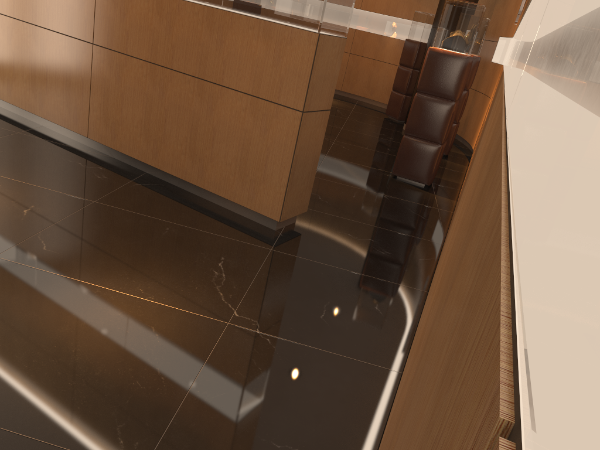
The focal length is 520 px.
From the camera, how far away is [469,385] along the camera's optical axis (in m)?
0.26

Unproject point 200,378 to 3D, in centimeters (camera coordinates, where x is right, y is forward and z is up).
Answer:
(-44, 229, -67)

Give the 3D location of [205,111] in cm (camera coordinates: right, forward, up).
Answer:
(-72, 398, 87)

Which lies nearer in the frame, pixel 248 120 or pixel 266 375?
pixel 266 375

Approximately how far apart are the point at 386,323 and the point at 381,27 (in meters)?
9.42

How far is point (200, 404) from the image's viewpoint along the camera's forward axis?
2.15 meters

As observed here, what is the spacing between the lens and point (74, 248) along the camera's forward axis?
3083 mm

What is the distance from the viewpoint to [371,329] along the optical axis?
9.69ft

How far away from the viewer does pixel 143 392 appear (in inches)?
84.2

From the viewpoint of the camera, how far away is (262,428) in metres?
2.09

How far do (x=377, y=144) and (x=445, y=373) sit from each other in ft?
24.6

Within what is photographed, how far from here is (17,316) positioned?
94.8 inches

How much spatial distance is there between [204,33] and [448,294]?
3.52 m

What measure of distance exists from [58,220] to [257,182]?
54.3 inches

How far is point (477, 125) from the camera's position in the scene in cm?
863

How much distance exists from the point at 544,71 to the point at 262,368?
2.13 meters

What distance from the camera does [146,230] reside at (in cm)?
350

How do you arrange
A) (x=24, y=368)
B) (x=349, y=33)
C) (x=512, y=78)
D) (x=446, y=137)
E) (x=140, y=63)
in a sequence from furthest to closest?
(x=349, y=33) > (x=446, y=137) > (x=140, y=63) > (x=24, y=368) > (x=512, y=78)

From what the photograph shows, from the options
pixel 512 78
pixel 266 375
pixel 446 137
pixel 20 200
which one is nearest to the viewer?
pixel 512 78

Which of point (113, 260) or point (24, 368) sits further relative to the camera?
point (113, 260)

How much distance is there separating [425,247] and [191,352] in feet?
8.02

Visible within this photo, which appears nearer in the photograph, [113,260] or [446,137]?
[113,260]

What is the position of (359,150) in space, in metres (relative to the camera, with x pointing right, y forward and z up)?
(0.81, 7.07, 1.01)
